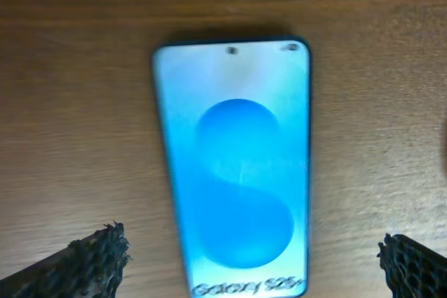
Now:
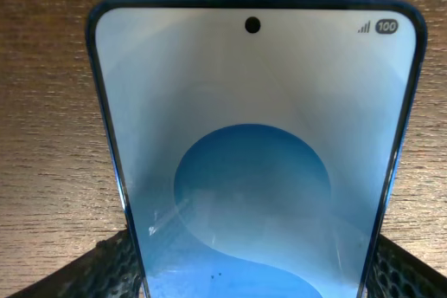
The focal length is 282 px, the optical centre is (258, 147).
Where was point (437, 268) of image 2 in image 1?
[363, 185]
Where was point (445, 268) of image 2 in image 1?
[367, 185]
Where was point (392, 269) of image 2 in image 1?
on the gripper
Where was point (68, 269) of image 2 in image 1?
on the gripper
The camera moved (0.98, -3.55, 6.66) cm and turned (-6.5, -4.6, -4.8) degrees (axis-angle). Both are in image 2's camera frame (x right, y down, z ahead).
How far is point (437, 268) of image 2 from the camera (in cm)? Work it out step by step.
Same point in image 1: (363, 185)
Lens distortion: small
Without the rotation = (363, 185) rotated by (6.5, 4.6, 4.8) degrees = (386, 163)
Shift in y = 163 - 268 = -105 px
Pixels from centre = 163 - 147 = 16 px
Depth = (focal length · move down - pixels from centre · move ahead) / shift = (282 · (-3.55) - 16 · 6.66) / (-105) = (-1001.1 - 106.56) / (-105) = -1107.66 / (-105) = 10.5 cm
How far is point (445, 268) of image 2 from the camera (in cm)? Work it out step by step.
Same point in image 1: (367, 185)
Lens distortion: small
Without the rotation = (367, 185) rotated by (6.5, 4.6, 4.8) degrees = (390, 164)
Shift in y = 164 - 268 = -104 px
Pixels from centre = 164 - 147 = 17 px
Depth = (focal length · move down - pixels from centre · move ahead) / shift = (282 · (-3.55) - 17 · 6.66) / (-104) = (-1001.1 - 113.22) / (-104) = -1114.32 / (-104) = 10.7 cm
